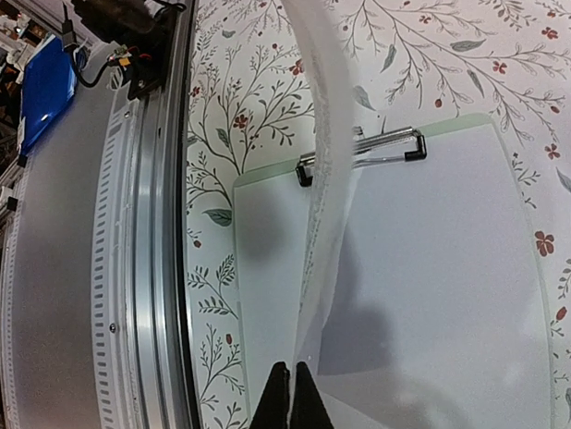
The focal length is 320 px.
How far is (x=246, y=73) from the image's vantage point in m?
0.309

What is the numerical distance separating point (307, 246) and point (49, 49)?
0.874 m

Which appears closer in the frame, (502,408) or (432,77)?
(502,408)

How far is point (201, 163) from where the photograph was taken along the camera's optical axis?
296 millimetres

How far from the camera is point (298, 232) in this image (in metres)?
0.231

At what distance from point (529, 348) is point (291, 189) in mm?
206

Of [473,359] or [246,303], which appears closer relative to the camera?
[473,359]

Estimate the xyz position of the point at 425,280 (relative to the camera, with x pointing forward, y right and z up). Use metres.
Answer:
(0.186, 0.089, -0.042)

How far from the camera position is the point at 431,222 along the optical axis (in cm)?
19.4

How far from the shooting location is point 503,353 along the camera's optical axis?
15.1 centimetres

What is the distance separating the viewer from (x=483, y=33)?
0.692 ft

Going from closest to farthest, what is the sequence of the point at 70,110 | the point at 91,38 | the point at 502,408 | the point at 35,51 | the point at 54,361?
1. the point at 502,408
2. the point at 54,361
3. the point at 70,110
4. the point at 91,38
5. the point at 35,51

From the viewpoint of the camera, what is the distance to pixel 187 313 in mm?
257

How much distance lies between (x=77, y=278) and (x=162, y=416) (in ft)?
0.698

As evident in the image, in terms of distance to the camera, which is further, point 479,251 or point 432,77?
point 432,77

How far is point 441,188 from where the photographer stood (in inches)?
7.76

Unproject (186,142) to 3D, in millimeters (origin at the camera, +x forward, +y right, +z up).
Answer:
(316, -105, 75)

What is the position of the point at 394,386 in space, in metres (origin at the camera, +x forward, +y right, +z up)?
(0.174, 0.070, -0.110)

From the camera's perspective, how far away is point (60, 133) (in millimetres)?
498

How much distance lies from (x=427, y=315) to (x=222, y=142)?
0.230 m

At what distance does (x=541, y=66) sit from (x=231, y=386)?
36.5 centimetres

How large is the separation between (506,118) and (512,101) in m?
0.018

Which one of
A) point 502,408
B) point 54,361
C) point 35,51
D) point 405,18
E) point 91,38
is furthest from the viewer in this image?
point 35,51
